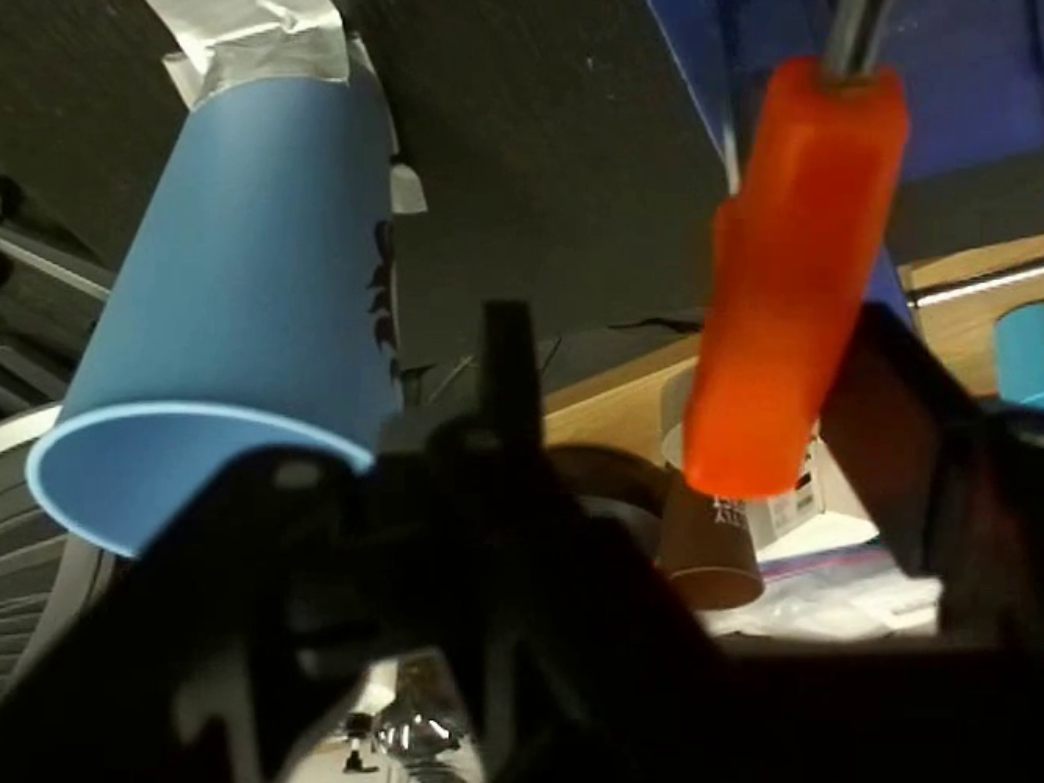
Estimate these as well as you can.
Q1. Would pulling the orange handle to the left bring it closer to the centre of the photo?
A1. Yes

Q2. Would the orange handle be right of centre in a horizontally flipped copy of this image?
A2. No

